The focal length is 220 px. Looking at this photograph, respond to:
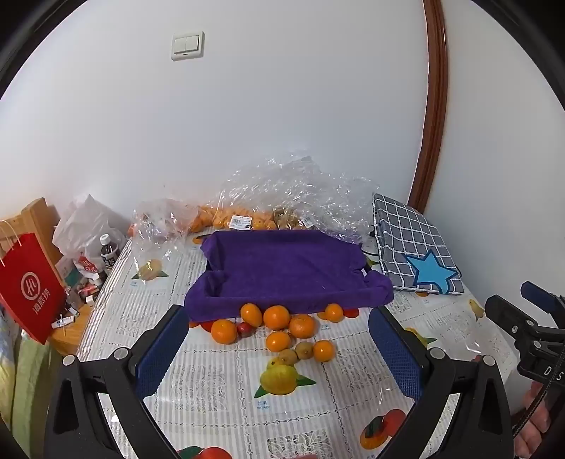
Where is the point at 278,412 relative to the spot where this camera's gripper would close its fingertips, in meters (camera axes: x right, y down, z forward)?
(-0.001, 0.183, 0.091)

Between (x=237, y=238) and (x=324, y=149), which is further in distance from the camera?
(x=324, y=149)

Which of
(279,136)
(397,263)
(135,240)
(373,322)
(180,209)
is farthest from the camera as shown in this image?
(279,136)

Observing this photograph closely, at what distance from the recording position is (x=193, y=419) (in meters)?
0.196

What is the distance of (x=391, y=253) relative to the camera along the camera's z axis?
1.620 ft

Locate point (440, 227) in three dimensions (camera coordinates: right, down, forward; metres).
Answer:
(0.581, -0.064, 0.623)

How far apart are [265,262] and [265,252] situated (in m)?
0.036

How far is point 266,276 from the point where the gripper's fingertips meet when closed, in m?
0.306

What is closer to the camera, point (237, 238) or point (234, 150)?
point (237, 238)

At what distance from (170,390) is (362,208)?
0.552 metres

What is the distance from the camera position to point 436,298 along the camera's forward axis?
394 mm

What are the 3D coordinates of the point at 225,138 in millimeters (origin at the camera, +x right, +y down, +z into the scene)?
(-151, -299, 542)

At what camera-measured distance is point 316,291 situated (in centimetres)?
40.9

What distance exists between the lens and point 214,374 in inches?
10.20

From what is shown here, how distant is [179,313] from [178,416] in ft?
0.756

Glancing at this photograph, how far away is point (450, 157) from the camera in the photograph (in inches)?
20.69

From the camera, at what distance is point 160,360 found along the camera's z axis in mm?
72

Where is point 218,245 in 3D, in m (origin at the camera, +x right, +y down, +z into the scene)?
(-0.135, 0.001, 0.469)

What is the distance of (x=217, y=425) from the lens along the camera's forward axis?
7.70 inches

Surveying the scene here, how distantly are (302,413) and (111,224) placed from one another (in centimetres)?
79.8

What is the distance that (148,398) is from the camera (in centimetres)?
20.4

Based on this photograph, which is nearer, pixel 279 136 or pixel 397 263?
pixel 397 263

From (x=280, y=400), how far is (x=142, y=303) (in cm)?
30.1

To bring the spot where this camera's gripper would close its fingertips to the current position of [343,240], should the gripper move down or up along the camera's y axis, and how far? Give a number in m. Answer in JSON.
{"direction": "up", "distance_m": 0.044}

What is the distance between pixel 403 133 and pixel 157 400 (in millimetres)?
936

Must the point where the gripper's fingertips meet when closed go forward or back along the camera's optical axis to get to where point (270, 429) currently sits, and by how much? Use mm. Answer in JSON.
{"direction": "forward", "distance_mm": 69}

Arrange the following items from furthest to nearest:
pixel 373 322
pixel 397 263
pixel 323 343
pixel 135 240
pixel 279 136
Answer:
pixel 279 136 > pixel 397 263 > pixel 135 240 > pixel 323 343 > pixel 373 322
